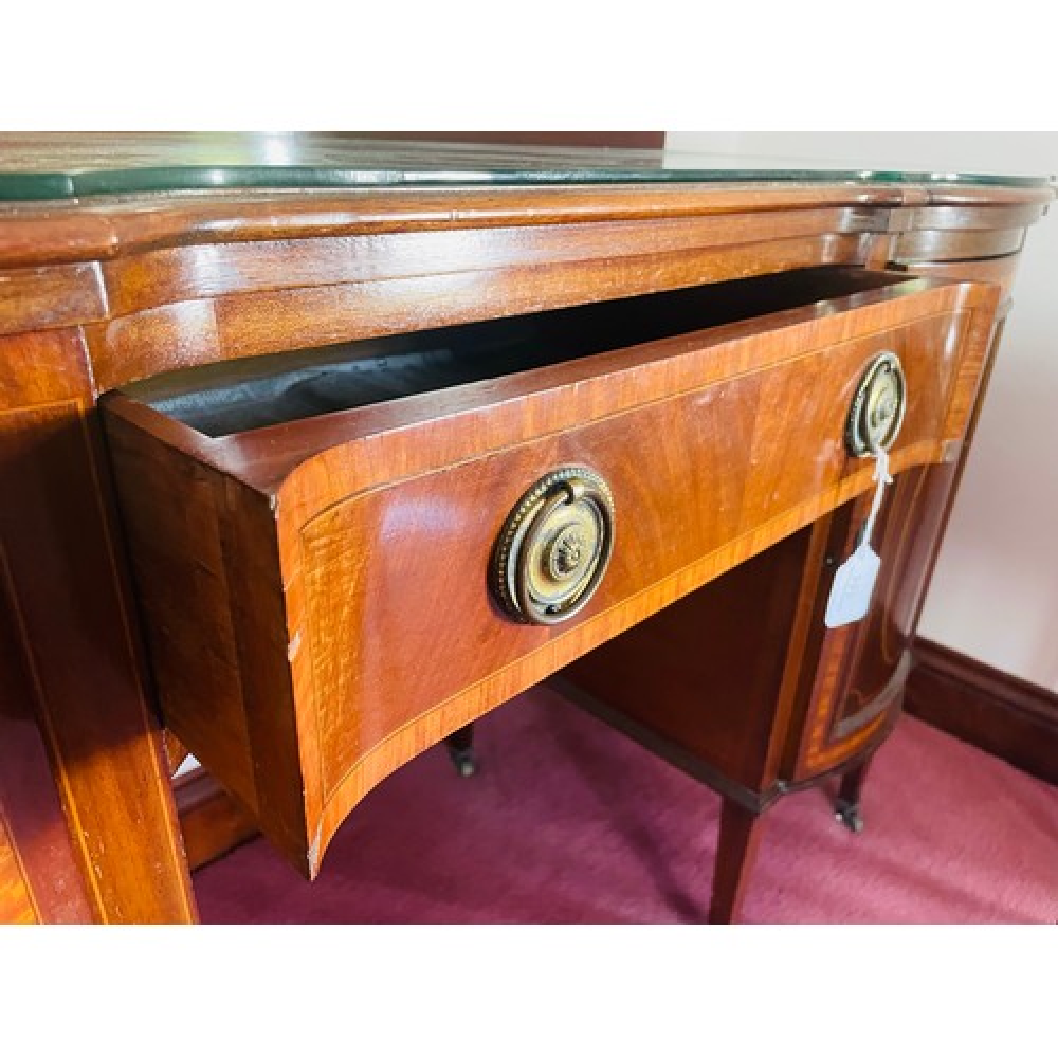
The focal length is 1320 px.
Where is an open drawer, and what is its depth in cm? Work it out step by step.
Location: (496, 504)
Edges: (153, 637), (991, 307)
Size in pixels = sqrt((991 - 153)^2 + (637 - 307)^2) = 901 px
Real size: about 38.6 cm
Distance from the camera = focal length * real size / size in pixels = 1320 * 38.6 / 901 = 56.6 cm
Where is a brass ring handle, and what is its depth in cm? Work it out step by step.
Location: (555, 546)
Edges: (519, 621), (591, 470)
Size in pixels = sqrt((591 - 519)^2 + (621 - 470)^2) = 167 px
Real size: about 7.3 cm
Distance from the camera = focal length * real size / size in pixels = 1320 * 7.3 / 167 = 57.7 cm
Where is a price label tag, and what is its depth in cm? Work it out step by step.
Location: (860, 561)
Edges: (838, 627), (887, 453)
Size in pixels = sqrt((887 - 838)^2 + (627 - 453)^2) = 181 px
Real size: about 11.0 cm
Distance from the camera = focal length * real size / size in pixels = 1320 * 11.0 / 181 = 80.2 cm
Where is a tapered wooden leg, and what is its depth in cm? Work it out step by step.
Location: (733, 860)
Edges: (722, 923), (741, 807)
Size in pixels = sqrt((741 - 722)^2 + (923 - 807)^2) = 118 px
Real size: about 8.8 cm
Distance from the camera = focal length * real size / size in pixels = 1320 * 8.8 / 118 = 98.4 cm
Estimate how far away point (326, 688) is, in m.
0.521
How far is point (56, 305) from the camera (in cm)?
49.6
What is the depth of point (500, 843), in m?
1.134
